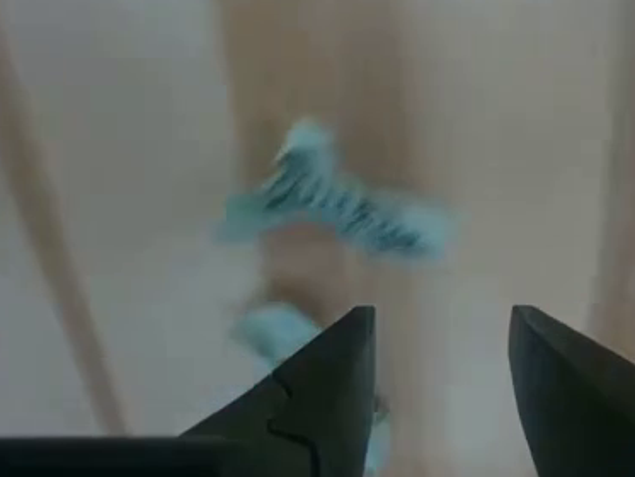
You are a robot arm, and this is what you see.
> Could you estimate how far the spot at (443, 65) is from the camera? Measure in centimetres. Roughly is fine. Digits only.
12
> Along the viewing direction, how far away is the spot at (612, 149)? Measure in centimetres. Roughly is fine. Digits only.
13
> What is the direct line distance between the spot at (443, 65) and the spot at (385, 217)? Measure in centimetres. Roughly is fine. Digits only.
4
